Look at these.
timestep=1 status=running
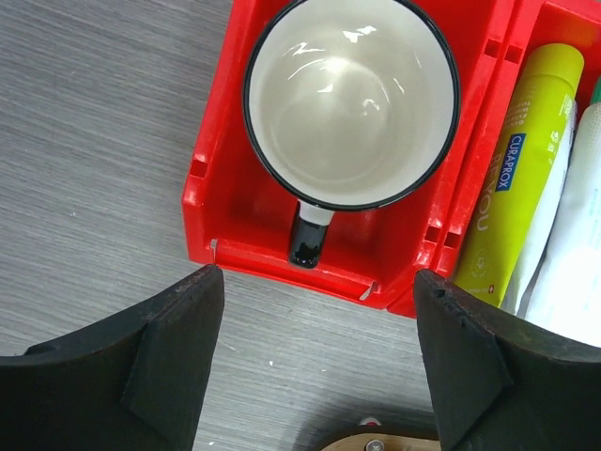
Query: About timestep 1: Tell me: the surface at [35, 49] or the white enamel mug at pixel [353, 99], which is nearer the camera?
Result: the white enamel mug at pixel [353, 99]
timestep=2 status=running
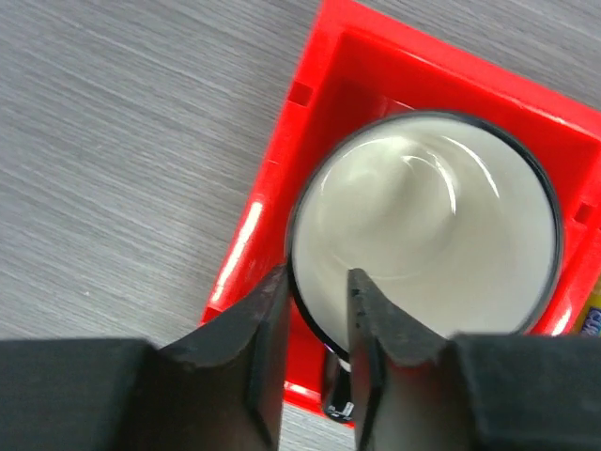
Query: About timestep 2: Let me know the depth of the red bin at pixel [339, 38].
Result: 0.14 m
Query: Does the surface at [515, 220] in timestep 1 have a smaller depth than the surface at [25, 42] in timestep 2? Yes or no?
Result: yes
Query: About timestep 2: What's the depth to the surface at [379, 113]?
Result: 0.20 m
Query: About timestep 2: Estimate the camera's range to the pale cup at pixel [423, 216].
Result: 0.16 m
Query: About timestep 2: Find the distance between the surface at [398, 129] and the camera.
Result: 0.13 m
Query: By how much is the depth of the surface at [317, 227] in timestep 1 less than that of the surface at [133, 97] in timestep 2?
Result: 0.04 m
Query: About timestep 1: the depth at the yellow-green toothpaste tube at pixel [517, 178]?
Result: 0.18 m
